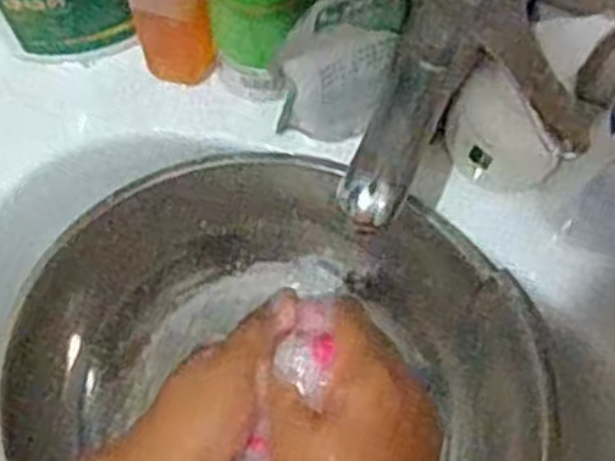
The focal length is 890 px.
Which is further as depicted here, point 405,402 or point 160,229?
point 160,229

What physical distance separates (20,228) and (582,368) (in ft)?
1.223

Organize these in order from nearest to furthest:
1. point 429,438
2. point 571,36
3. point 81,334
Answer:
1. point 429,438
2. point 571,36
3. point 81,334

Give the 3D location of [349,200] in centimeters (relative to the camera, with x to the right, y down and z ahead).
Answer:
(2.1, -1.6, 47.3)

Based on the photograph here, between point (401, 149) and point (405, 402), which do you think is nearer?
point (405, 402)

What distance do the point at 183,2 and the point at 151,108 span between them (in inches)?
4.79

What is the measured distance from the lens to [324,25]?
0.477m

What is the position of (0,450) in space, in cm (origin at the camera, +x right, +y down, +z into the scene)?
(-16.6, 11.9, 47.7)

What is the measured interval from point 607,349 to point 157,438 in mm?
301

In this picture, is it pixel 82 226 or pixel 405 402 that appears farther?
pixel 82 226

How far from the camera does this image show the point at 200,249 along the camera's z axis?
59.7 cm

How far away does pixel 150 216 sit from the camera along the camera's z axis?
0.569m

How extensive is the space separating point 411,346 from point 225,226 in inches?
5.83

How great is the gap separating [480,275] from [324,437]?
181mm

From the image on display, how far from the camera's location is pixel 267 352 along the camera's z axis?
437mm

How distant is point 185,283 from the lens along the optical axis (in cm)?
59.7

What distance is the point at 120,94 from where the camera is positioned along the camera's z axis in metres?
0.613

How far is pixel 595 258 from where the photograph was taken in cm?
57.4

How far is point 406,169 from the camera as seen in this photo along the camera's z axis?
1.568 feet

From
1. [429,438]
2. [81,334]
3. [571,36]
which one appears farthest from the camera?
[81,334]

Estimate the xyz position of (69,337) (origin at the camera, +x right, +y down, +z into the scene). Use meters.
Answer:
(-0.142, 0.064, 0.527)

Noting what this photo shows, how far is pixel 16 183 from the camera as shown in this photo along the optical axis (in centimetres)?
58.5

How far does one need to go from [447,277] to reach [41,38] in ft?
1.022
